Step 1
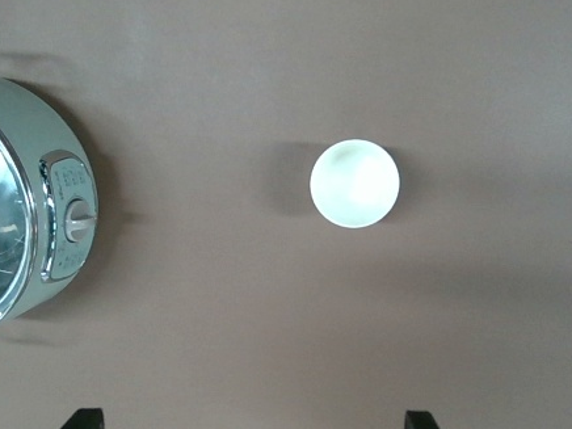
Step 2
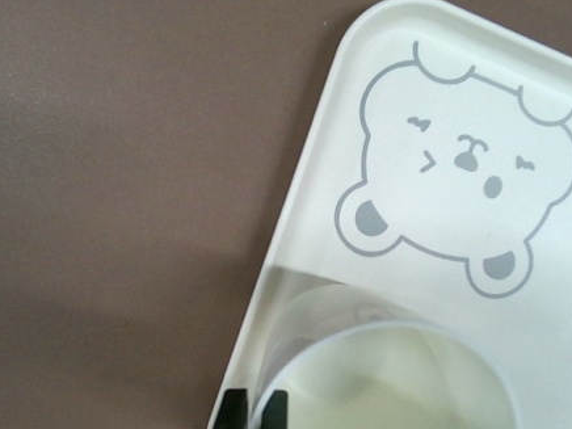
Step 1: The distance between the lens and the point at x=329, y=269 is 22 inches.
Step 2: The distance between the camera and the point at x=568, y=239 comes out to 9 inches.
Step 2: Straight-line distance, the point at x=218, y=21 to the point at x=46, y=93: 3 inches.
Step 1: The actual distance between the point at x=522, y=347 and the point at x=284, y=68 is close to 15 inches.
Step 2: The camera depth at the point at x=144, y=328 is 8 inches.
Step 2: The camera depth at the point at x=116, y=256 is 8 inches.
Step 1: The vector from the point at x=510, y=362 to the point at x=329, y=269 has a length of 9 inches.
